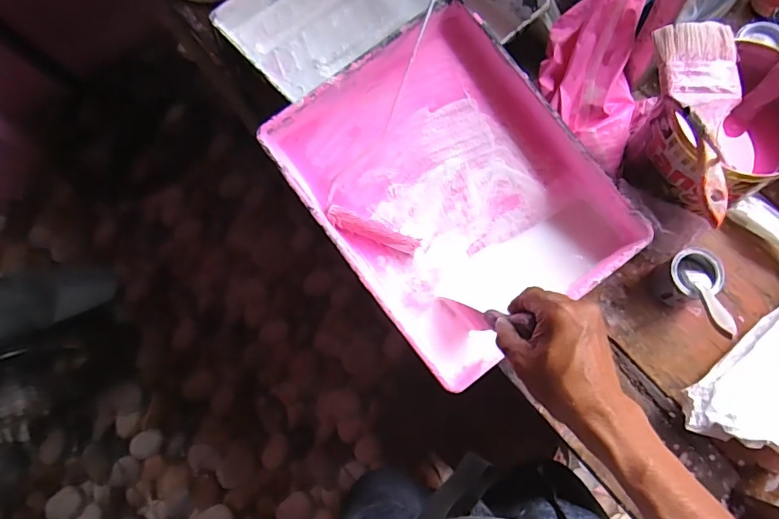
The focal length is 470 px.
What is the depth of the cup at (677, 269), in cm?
54.4
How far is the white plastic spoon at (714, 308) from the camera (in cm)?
48.7
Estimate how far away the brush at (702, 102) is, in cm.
44.3
